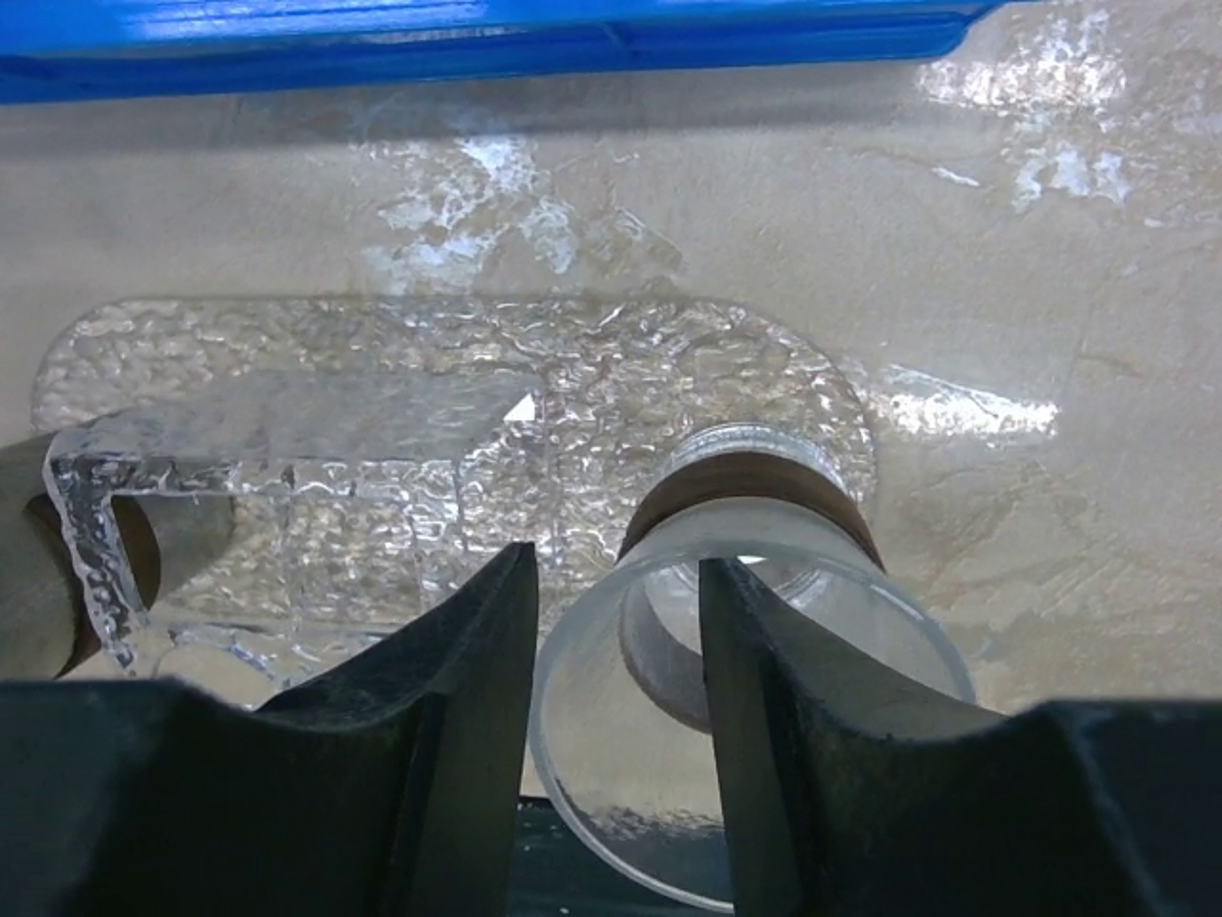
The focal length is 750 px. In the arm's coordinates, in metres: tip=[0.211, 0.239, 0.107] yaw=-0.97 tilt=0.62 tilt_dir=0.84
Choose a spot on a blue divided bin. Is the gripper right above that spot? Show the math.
Blue divided bin: at (65, 48)
Going straight down, the gripper lands at: (672, 447)
Gap right in the image ≈ -0.106 m
Gap up in the image ≈ 0.096 m
Image right, in the arm's axes = (cos(yaw), sin(yaw)) = (cos(-0.97), sin(-0.97)) = (0.565, -0.825)
Image up, in the arm's axes = (-sin(yaw), cos(yaw)) = (0.825, 0.565)
Move = gap right · image right + gap up · image up = -0.106 · (0.565, -0.825) + 0.096 · (0.825, 0.565) = (0.019, 0.142) m
Target = tip + move = (0.211, 0.239) + (0.019, 0.142) = (0.230, 0.381) m
Length of the move = √(0.019² + 0.142²) = 0.143 m
Lined up (within 0.02 m)? 0.143 ≥ 0.02, so no
